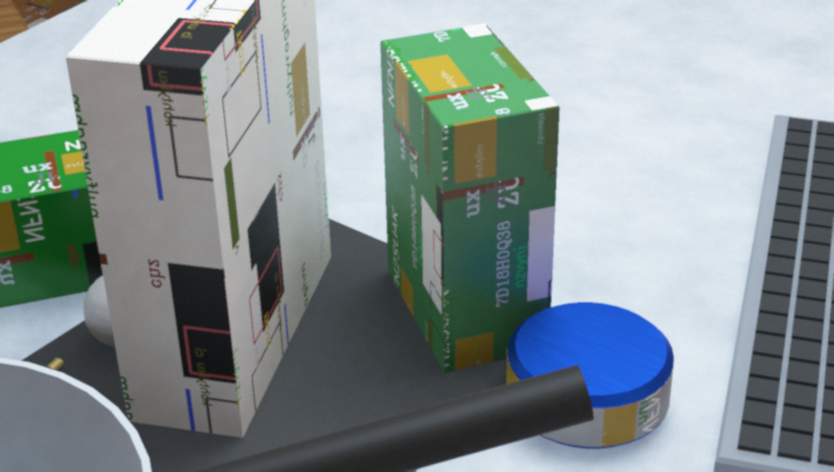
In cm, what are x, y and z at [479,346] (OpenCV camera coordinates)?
(3.4, 5.9, 76.0)

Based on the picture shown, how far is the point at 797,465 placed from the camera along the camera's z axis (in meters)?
0.68

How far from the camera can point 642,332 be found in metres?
0.73

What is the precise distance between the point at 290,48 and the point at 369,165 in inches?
8.92

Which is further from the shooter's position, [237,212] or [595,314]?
[595,314]

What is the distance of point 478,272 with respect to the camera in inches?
28.86

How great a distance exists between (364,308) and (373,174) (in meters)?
0.15

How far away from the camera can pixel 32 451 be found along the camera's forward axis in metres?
0.62

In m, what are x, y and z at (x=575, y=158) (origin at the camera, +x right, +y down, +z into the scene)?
(0.107, -0.052, 0.950)

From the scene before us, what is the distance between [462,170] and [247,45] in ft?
0.40

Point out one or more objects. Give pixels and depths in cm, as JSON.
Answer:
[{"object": "can", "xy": [607, 363], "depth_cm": 71.2}]

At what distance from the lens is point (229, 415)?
2.346ft

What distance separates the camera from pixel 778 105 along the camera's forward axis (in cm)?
100.7

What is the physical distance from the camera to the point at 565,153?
3.136 ft

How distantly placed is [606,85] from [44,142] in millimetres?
414

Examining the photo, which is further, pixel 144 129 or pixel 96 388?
pixel 96 388

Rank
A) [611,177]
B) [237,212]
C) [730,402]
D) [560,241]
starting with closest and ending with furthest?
[237,212] < [730,402] < [560,241] < [611,177]

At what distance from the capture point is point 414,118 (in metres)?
0.72
